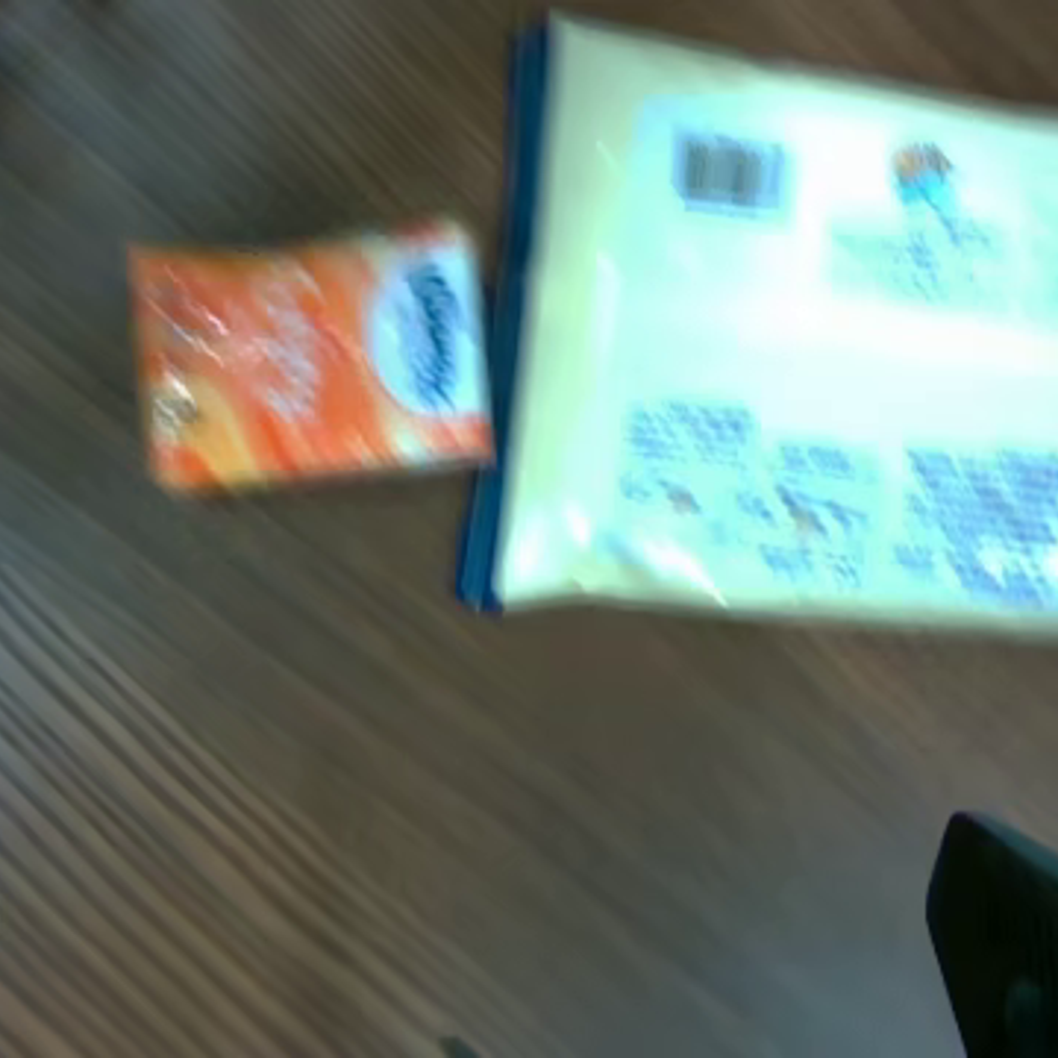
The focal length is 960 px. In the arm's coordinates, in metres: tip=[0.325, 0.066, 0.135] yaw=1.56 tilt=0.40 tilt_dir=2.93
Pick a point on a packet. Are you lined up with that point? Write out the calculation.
Packet: at (310, 348)
Spot straight below the gripper: (401, 624)
Error right in the image ≈ -0.022 m
Error up in the image ≈ 0.067 m
Image right, in the arm's axes = (cos(yaw), sin(yaw)) = (cos(1.56), sin(1.56)) = (0.011, 1.000)
Image up, in the arm's axes = (-sin(yaw), cos(yaw)) = (-1.000, 0.011)
Move = error right · image right + error up · image up = -0.022 · (0.011, 1.000) + 0.067 · (-1.000, 0.011) = (-0.067, -0.021) m
New position = tip + move = (0.325, 0.066) + (-0.067, -0.021) = (0.258, 0.045) m
Distance to move = √((-0.067)² + (-0.021)²) = 0.070 m
Lined up (within 0.02 m)? 0.070 ≥ 0.02, so no
